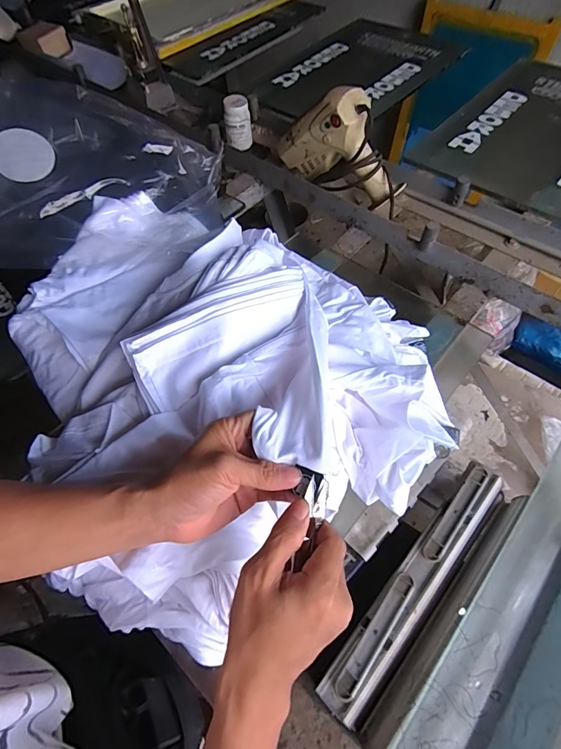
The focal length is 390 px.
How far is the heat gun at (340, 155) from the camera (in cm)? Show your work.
Edge pixels: (311, 108), (393, 200)
True size ~ 24.0 cm
Size in pixels = sqrt((393 - 311)**2 + (200 - 108)**2) = 123 px
Depth = focal length * true size / size in pixels = 390 * 24.0 / 123 = 76.1 cm
